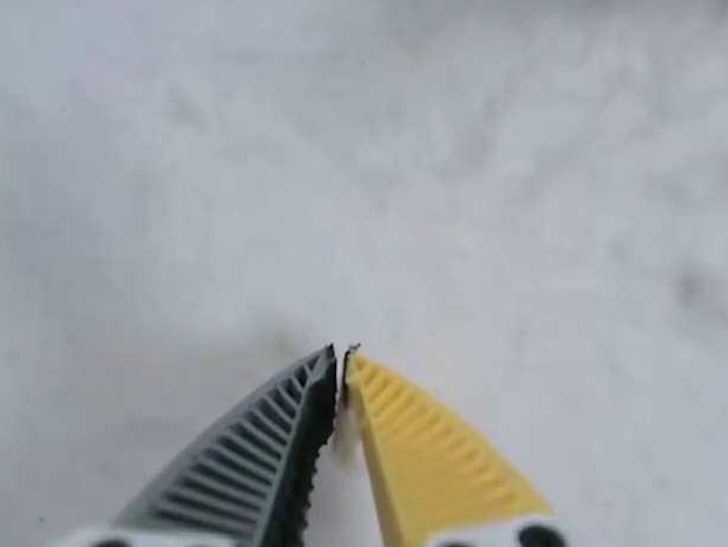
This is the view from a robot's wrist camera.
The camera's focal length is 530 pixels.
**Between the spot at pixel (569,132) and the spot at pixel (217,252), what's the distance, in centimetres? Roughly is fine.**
11

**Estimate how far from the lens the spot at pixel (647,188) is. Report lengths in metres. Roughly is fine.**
0.14

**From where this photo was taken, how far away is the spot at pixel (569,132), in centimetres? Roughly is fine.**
15

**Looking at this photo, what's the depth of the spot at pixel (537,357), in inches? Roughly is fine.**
5

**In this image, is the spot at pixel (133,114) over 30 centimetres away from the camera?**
No.

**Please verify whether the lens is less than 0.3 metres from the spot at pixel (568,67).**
Yes.

